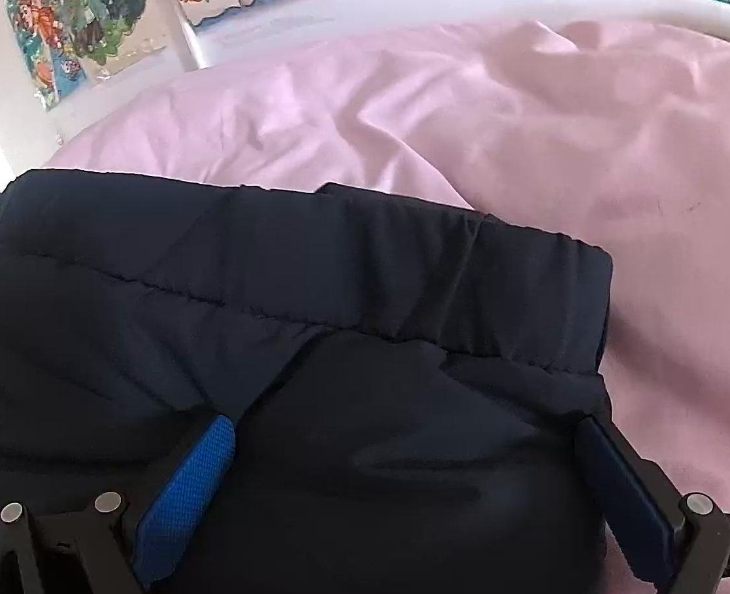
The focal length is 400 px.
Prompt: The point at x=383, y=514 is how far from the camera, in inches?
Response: 3.8

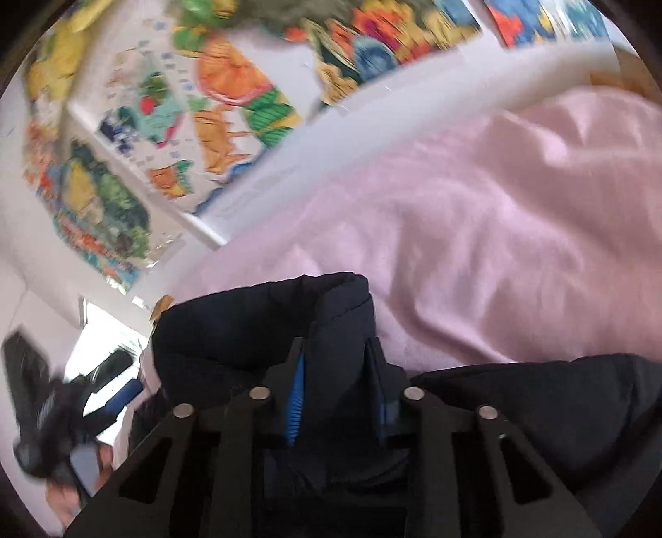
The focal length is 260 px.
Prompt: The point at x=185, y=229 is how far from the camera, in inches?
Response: 17.5

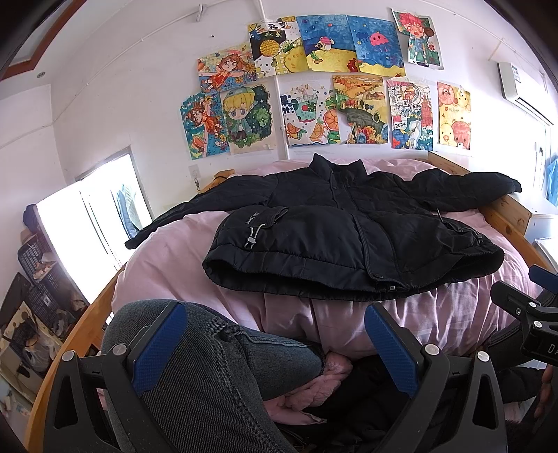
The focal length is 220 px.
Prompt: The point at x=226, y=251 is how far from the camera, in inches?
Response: 13.1

